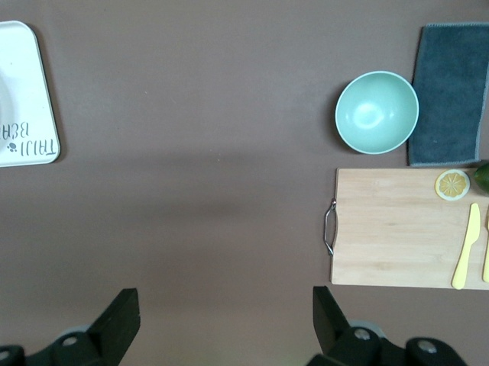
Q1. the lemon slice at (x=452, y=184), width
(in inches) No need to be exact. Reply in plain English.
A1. The span of the lemon slice at (x=452, y=184) from edge to edge is 2 in.

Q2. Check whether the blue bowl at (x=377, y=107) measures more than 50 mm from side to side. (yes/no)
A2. yes

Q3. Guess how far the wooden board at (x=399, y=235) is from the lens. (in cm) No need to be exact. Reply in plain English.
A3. The estimated depth of the wooden board at (x=399, y=235) from the camera is 56 cm.

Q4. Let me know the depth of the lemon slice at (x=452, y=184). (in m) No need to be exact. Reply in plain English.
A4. The lemon slice at (x=452, y=184) sits 0.53 m from the camera.

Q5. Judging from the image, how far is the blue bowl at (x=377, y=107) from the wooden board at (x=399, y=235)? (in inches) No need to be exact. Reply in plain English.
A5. The blue bowl at (x=377, y=107) and the wooden board at (x=399, y=235) sit about 10 in from each other.

